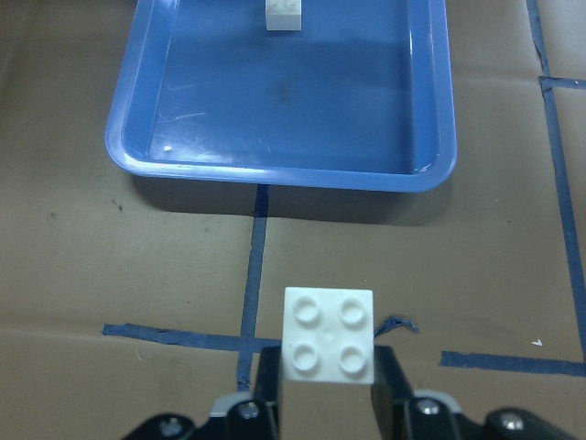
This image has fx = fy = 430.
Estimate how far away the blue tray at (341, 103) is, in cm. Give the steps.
Actual size ≈ 26.2 cm
Edges: (114, 95), (451, 95)
Size in pixels = 451 - 114 = 337 px
Distance from the camera = focal length · actual size / size in pixels = 430 · 26.2 / 337 = 33.4 cm
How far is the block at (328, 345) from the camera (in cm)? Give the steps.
Actual size ≈ 3.1 cm
Edges: (327, 381), (330, 288)
Size in pixels = √((330 - 327)² + (381 - 288)²) = 93 px
Distance from the camera = focal length · actual size / size in pixels = 430 · 3.1 / 93 = 14.3 cm
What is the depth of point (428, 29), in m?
0.358
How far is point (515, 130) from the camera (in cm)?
35.7
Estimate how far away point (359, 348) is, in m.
0.143
